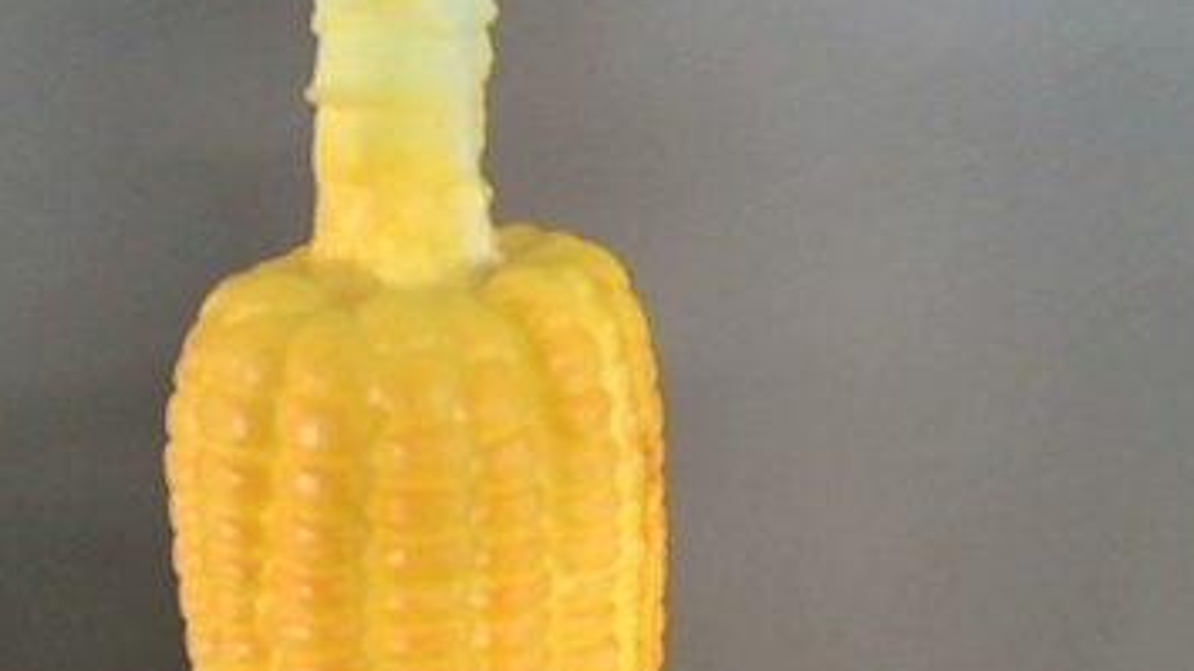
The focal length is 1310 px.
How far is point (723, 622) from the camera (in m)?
0.314
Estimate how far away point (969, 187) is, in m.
0.269
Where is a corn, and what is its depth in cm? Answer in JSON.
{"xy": [413, 463], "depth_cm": 11.5}
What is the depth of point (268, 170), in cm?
27.9
